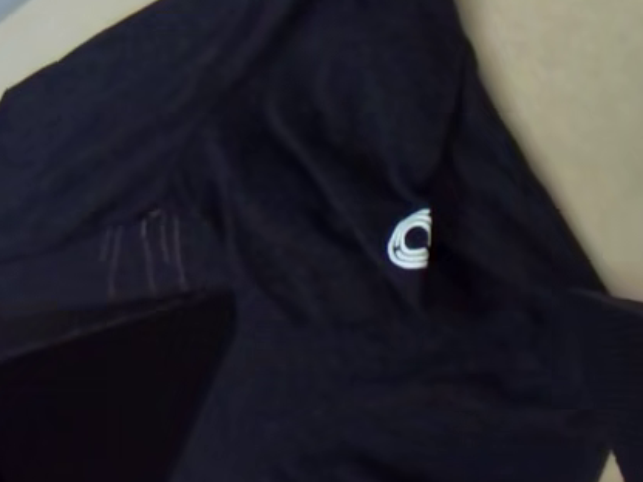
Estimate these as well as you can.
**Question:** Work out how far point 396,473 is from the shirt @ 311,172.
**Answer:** 16.1cm

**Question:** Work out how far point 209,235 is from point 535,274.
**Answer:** 18.8cm

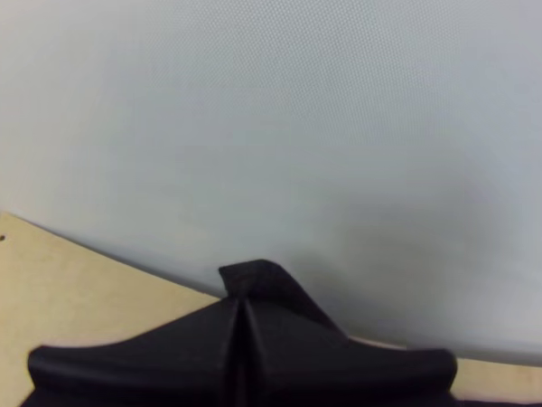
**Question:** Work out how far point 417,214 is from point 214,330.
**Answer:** 13.0cm

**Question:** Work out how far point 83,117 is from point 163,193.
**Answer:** 6.5cm

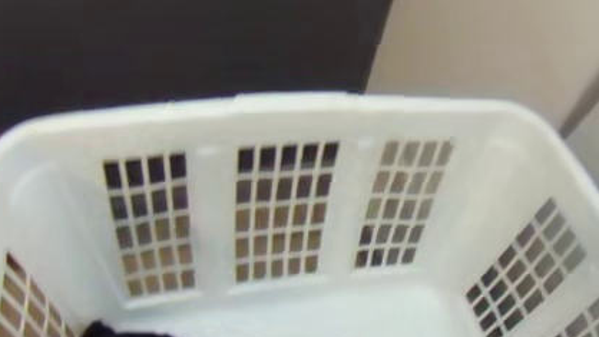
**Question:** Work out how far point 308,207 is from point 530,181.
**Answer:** 24.2cm

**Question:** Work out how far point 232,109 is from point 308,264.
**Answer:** 23.1cm

